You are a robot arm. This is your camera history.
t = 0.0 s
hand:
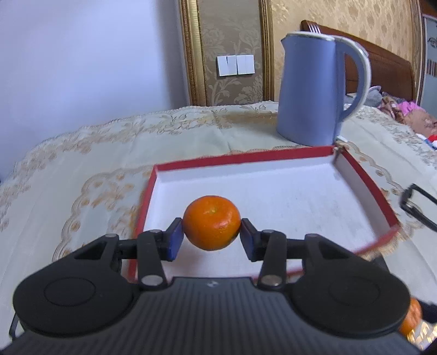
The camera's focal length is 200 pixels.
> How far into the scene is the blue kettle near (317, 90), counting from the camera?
32.9 cm
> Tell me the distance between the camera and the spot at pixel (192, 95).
82.0 cm
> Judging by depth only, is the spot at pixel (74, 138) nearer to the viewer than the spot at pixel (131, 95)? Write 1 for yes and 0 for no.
1
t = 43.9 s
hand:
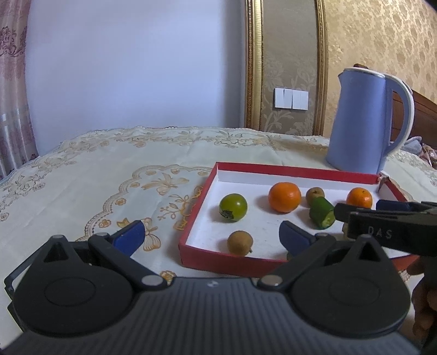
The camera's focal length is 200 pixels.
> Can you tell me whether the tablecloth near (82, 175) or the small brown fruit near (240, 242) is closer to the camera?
The small brown fruit
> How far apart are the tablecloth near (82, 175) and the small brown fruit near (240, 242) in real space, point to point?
35.7 cm
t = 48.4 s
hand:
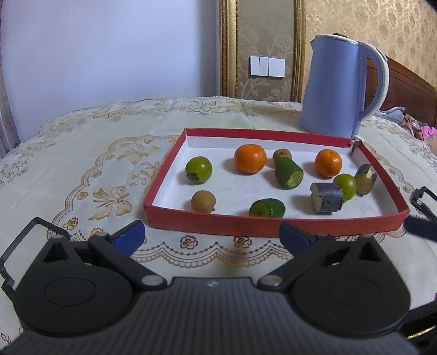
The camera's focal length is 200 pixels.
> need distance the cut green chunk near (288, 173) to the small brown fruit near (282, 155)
4.6 cm
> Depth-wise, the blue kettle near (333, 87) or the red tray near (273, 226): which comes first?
The red tray
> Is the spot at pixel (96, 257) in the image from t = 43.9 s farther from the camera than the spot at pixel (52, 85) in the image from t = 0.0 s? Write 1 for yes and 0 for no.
0
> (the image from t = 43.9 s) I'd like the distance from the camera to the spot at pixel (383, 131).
31.1 cm
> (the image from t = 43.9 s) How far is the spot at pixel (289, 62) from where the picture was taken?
77.6 cm
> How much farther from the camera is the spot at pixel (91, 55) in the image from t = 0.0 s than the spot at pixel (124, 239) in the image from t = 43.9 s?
55.2 cm
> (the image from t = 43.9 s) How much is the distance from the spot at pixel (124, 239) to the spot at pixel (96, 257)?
2.6 cm
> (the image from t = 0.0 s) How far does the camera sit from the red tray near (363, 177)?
25.3 cm
